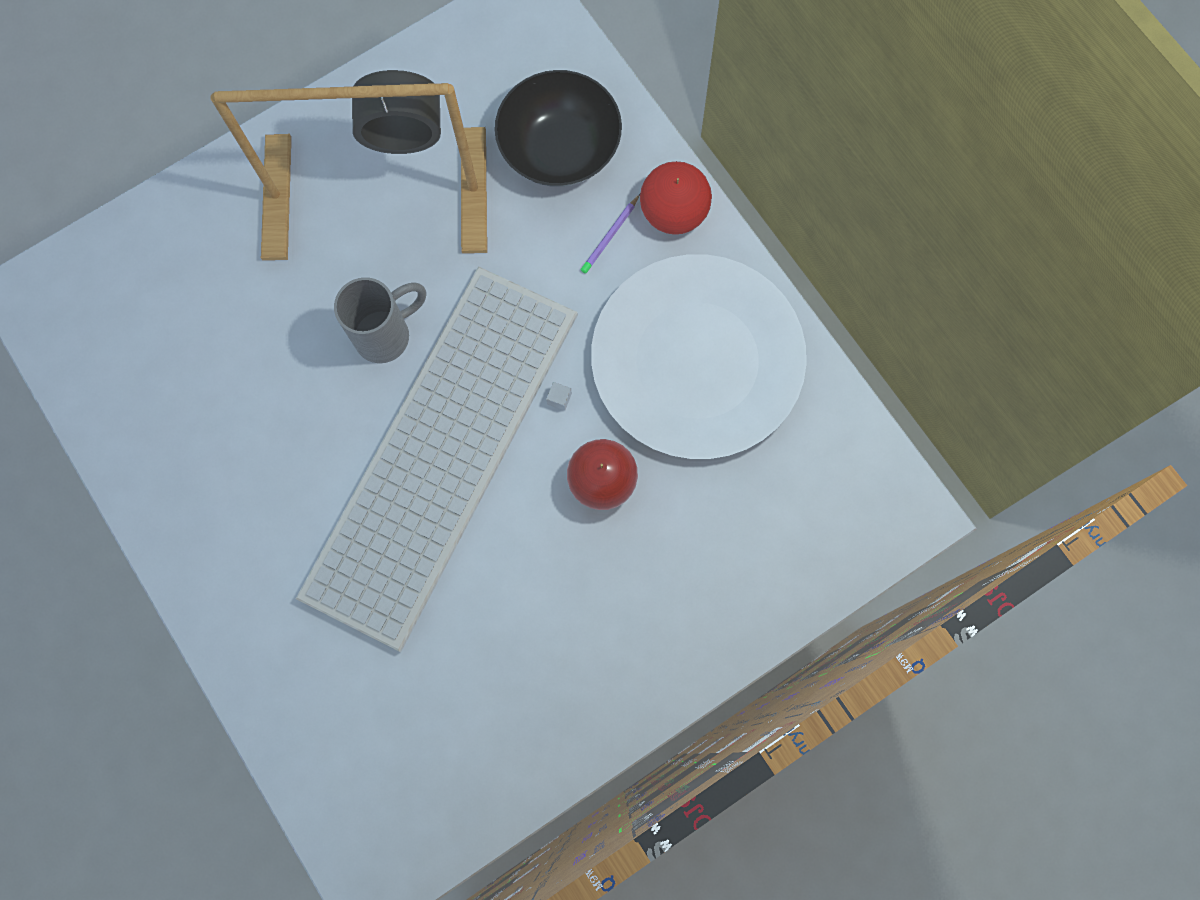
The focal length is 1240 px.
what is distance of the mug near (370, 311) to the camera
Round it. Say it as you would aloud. one hundred forty-four centimetres
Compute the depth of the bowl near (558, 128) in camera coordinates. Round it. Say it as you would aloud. one hundred fifty centimetres
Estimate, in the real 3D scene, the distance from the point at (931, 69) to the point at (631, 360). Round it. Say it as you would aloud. fifty-five centimetres
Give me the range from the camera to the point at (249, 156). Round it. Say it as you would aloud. one hundred thirty-seven centimetres
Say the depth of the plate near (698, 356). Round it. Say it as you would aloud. one hundred forty-three centimetres
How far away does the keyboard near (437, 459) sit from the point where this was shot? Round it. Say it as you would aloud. one hundred thirty-nine centimetres
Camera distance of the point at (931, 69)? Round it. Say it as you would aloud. one hundred fifty-five centimetres
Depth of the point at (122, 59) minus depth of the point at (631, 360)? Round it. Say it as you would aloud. one hundred five centimetres
